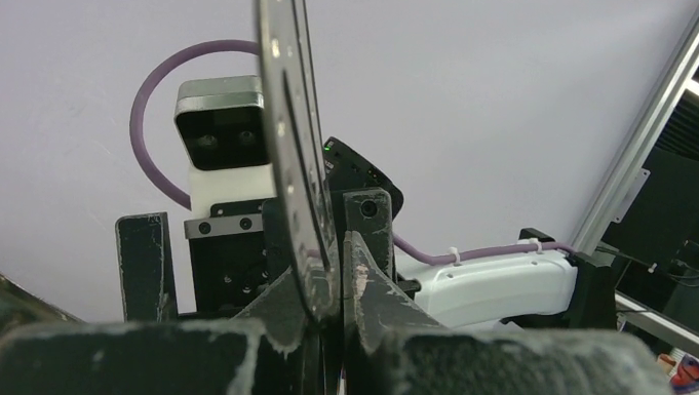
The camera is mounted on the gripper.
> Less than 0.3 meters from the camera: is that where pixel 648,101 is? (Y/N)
N
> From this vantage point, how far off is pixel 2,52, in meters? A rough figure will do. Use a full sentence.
Pixel 2,52 has a depth from the camera of 0.64 meters.
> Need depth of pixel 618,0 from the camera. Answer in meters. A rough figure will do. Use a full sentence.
The camera depth at pixel 618,0 is 0.71 meters.
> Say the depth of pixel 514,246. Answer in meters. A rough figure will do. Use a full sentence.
Pixel 514,246 has a depth from the camera of 0.43 meters.
